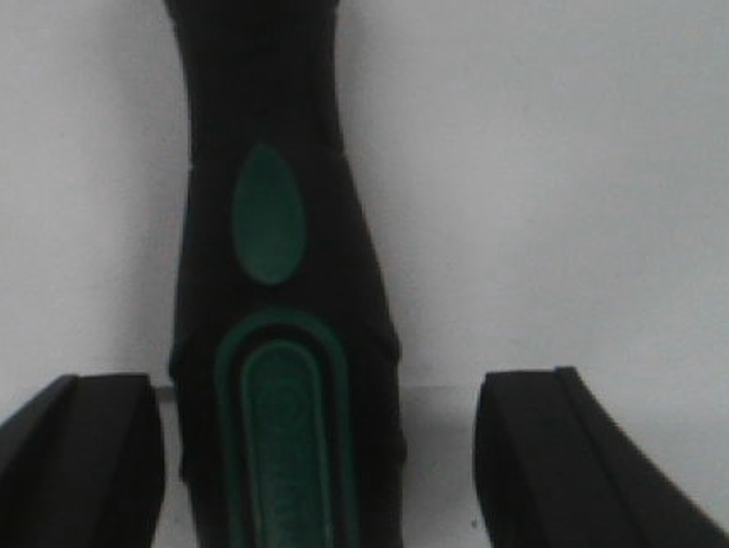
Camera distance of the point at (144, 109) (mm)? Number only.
127
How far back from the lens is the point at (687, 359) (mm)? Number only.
146
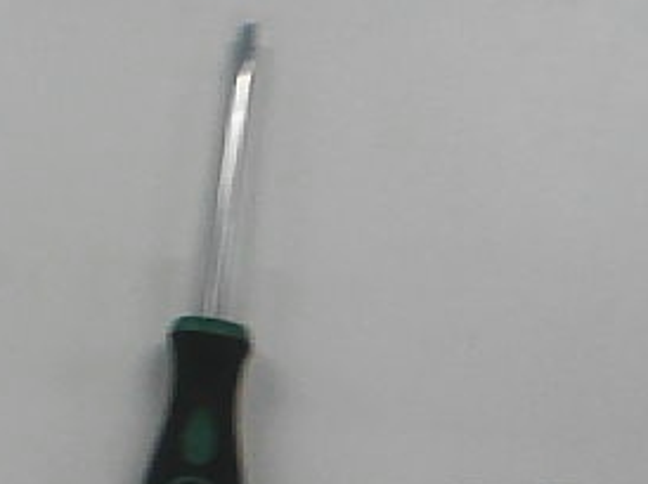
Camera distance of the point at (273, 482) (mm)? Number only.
362
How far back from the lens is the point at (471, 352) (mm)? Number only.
378
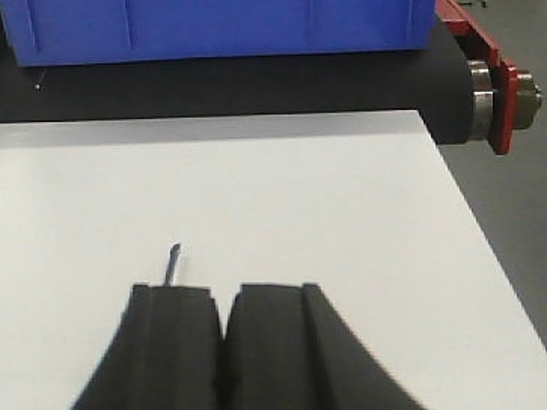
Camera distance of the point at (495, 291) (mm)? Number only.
488
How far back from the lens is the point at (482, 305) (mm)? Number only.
476
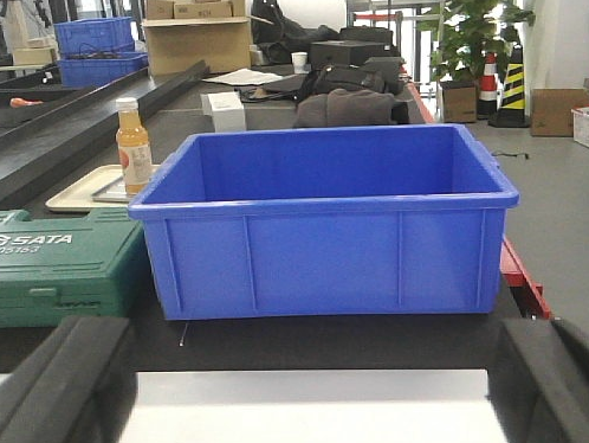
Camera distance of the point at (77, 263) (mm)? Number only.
824
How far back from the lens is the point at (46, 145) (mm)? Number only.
1614
